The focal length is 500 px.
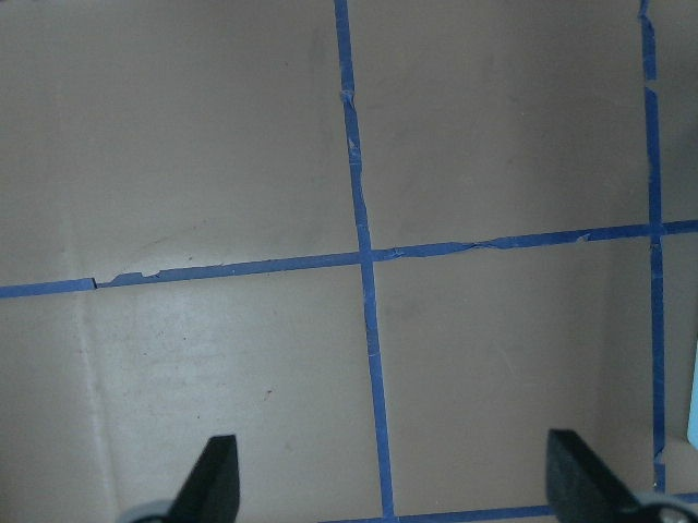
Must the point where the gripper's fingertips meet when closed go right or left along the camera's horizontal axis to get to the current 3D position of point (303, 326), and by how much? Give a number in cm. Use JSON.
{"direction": "left", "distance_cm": 5.5}

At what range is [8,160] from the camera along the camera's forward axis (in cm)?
41.7

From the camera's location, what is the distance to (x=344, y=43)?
39.9 cm

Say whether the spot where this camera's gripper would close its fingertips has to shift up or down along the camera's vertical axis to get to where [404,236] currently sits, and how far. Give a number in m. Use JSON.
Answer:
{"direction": "up", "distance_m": 0.077}

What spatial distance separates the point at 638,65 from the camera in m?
0.396

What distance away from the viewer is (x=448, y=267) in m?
0.420

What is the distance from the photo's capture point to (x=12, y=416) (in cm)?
44.7

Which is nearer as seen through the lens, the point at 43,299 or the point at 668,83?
the point at 668,83

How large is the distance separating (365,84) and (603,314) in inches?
10.78

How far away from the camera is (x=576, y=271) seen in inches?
16.46

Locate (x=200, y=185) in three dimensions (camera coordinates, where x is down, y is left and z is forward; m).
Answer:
(-0.060, 0.128, 0.417)

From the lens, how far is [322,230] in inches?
16.50

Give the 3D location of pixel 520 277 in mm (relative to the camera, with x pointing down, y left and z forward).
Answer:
(16, -138, 420)

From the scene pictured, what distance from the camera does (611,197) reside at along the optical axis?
1.343ft

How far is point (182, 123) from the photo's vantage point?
410mm

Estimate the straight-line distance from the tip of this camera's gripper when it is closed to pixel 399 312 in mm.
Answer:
269

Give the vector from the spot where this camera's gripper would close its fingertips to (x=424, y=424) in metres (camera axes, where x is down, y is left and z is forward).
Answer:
(0.085, -0.049, 0.279)

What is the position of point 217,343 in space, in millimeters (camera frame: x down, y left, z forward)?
(74, 119, 434)

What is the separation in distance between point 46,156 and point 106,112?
0.207 feet

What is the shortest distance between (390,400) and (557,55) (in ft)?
1.031

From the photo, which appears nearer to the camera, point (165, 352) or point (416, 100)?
point (416, 100)

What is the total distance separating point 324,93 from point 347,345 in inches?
8.28

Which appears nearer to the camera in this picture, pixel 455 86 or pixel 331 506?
pixel 455 86

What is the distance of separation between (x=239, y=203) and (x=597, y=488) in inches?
13.87

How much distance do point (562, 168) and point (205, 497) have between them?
1.239ft
